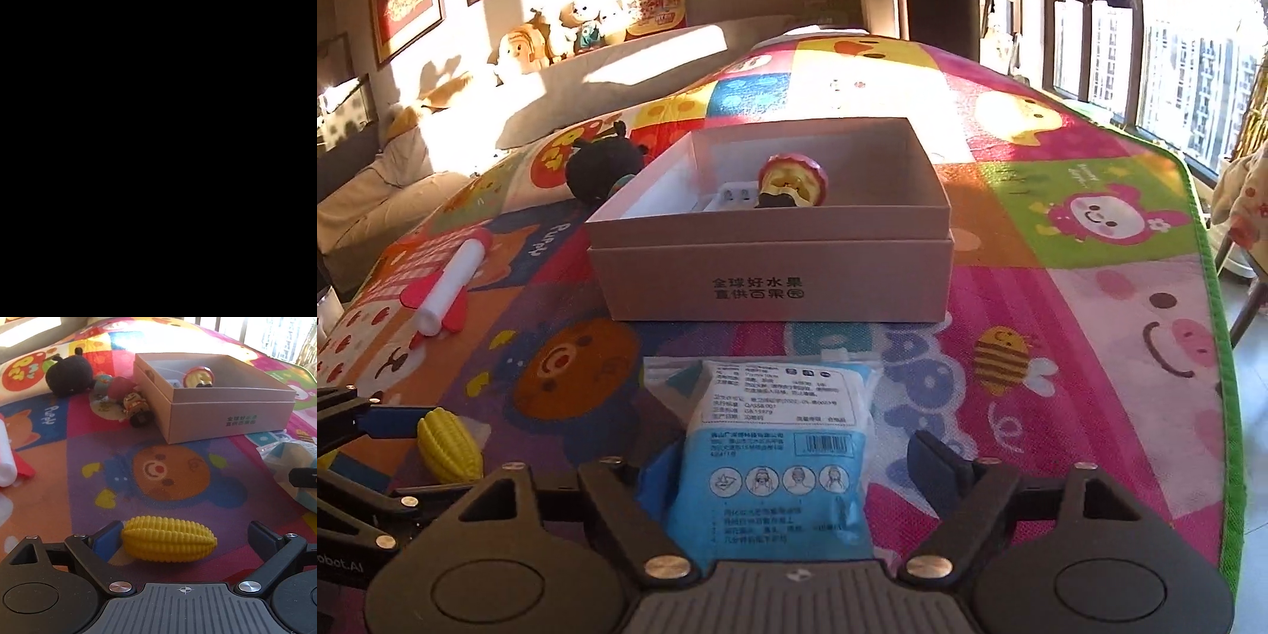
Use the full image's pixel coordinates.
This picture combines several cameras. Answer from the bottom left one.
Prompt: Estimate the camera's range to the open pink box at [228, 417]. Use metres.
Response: That's 0.259 m.

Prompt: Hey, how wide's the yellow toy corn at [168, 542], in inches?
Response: Best guess: 1.1 in.

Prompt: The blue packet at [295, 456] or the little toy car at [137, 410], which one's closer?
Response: The blue packet sits closer.

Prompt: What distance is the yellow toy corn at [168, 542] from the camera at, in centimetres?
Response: It's about 12.2 cm away.

